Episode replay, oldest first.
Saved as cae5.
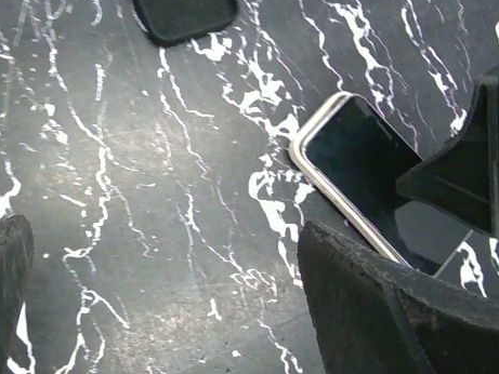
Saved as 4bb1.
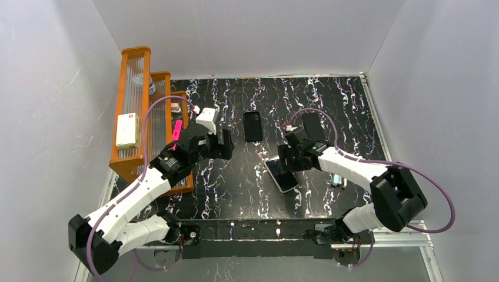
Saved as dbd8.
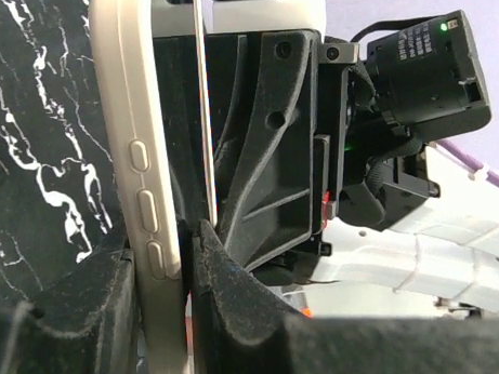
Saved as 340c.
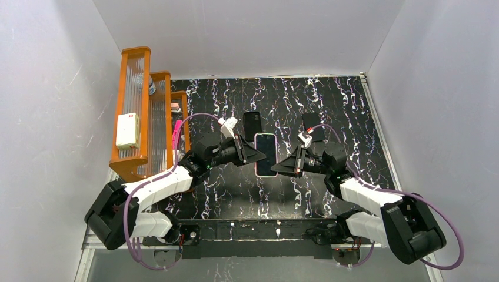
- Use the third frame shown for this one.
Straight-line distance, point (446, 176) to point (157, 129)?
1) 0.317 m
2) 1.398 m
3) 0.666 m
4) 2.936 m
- 1
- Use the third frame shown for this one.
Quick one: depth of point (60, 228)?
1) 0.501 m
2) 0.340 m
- 2
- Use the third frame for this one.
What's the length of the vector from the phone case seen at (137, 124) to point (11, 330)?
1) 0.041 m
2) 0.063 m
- 2
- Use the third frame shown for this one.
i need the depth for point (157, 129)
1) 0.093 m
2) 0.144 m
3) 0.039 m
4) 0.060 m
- 1
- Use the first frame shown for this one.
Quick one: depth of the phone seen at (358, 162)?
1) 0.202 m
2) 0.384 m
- 2
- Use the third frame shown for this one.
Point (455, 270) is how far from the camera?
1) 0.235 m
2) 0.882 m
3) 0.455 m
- 3
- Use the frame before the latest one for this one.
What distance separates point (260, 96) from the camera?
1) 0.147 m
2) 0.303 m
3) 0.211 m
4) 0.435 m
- 3
